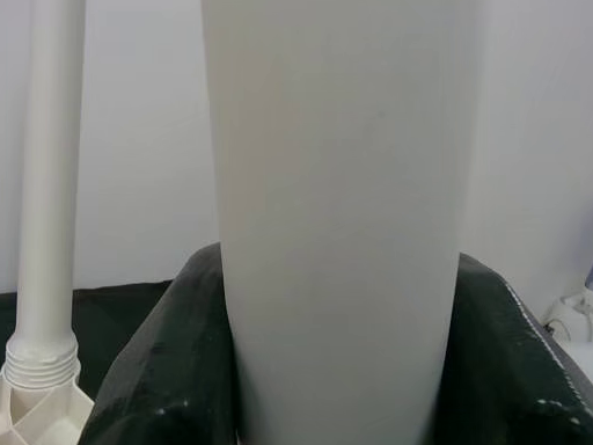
Which lies at the greater depth: the white table leg at (x=336, y=243) or pixel (x=46, y=333)? pixel (x=46, y=333)
Would pixel (x=563, y=103) be more than 0.5 m from the camera in this shot? Return a boolean. true
Less than 0.03 m from the camera: is that where pixel (x=445, y=111) is? Return a boolean. false
Which is the far one, pixel (x=20, y=423) or pixel (x=485, y=319)? pixel (x=20, y=423)
Taking pixel (x=425, y=327) as the closer one, how much farther is pixel (x=72, y=114) (meters)? Leave out the unit. 0.261
Checking: how far is the white table leg at (x=336, y=243) from pixel (x=485, y=319) (meters)? Leave out the unit. 0.024
